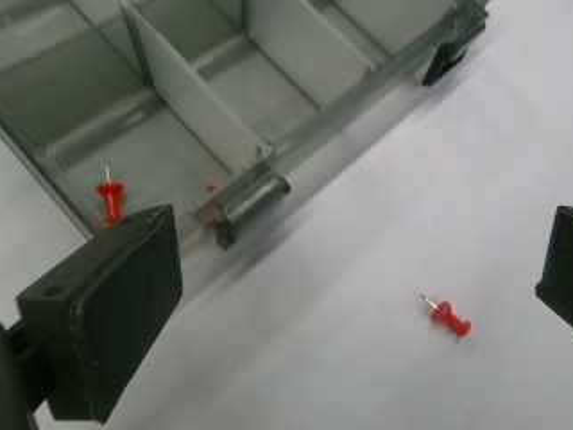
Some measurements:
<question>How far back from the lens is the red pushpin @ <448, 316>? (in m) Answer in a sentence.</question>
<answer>The range from the camera to the red pushpin @ <448, 316> is 0.145 m.</answer>
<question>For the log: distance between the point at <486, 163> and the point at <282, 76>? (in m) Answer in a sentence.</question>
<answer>The estimated distance from the point at <282, 76> to the point at <486, 163> is 0.102 m.</answer>
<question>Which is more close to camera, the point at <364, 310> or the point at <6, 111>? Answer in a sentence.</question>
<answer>Between the point at <364, 310> and the point at <6, 111>, the one closer to the camera is the point at <6, 111>.</answer>
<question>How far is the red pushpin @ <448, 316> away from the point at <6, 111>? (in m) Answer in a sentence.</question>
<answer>Measured in 3D, the distance from the red pushpin @ <448, 316> to the point at <6, 111> is 0.162 m.</answer>
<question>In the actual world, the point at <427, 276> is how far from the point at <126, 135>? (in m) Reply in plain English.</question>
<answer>Straight-line distance, the point at <427, 276> to the point at <126, 135>: 0.131 m.</answer>
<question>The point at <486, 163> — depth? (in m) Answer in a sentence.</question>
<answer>The estimated depth of the point at <486, 163> from the camera is 0.174 m.</answer>
